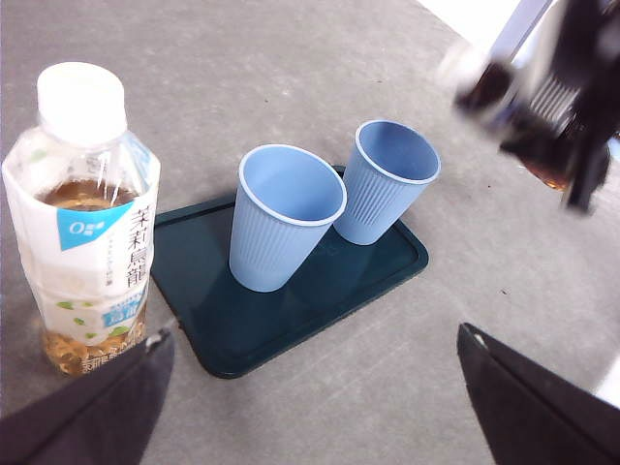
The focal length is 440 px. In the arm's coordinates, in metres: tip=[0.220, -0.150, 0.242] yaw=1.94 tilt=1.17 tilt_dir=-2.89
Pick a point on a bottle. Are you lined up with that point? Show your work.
Bottle: pixel (80, 176)
Spot straight below the gripper: below the picture
Offset right in the picture ≈ -0.095 m
Offset up in the picture ≈ 0.082 m
Picture right, in the arm's axes = (cos(yaw), sin(yaw)) = (cos(1.94), sin(1.94)) = (-0.361, 0.933)
Picture up, in the arm's axes = (-sin(yaw), cos(yaw)) = (-0.933, -0.361)
Move = offset right × picture right + offset up × picture up = -0.095 × (-0.361, 0.933) + 0.082 × (-0.933, -0.361) = (-0.042, -0.118) m
Target = tip + move = (0.220, -0.150) + (-0.042, -0.118) = (0.178, -0.268) m
Length of the move = √((-0.042)² + (-0.118)²) = 0.125 m
Lined up (within 0.02 m)? 0.125 ≥ 0.02, so no
